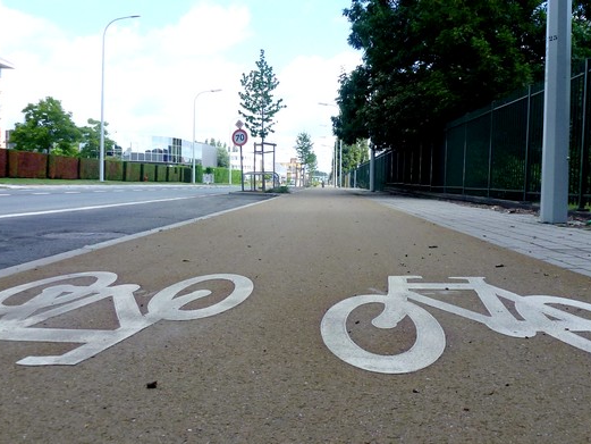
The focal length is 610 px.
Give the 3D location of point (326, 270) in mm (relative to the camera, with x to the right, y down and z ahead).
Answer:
(294, 468, 5831)

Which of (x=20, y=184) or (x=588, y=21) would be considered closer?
(x=588, y=21)

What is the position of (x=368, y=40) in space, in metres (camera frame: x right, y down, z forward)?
(3.36, -8.40, 28.11)

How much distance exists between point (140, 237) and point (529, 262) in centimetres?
511

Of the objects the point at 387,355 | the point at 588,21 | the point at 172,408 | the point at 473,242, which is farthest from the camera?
the point at 588,21

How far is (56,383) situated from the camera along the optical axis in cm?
285

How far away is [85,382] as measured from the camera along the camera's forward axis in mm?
2872

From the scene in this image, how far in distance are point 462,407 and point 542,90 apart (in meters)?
12.8

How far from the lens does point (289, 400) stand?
2680mm

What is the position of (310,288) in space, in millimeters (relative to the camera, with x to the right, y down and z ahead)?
(121, 548, 4972)

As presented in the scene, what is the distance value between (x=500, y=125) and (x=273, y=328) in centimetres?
1520

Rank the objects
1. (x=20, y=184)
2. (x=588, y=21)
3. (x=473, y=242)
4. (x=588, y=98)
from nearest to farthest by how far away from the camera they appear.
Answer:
1. (x=473, y=242)
2. (x=588, y=98)
3. (x=588, y=21)
4. (x=20, y=184)

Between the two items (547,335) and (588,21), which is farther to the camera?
(588,21)

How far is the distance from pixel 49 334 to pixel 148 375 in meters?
1.02

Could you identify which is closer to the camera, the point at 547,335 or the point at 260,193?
the point at 547,335

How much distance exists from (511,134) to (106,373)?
15274 millimetres

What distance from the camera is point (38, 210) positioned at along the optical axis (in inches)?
570

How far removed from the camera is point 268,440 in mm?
2297

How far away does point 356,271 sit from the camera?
18.9ft

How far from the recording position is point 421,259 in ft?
21.6

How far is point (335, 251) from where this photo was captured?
7279 mm

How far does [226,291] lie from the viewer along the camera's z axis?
4.87 m

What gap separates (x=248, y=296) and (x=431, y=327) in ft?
4.88
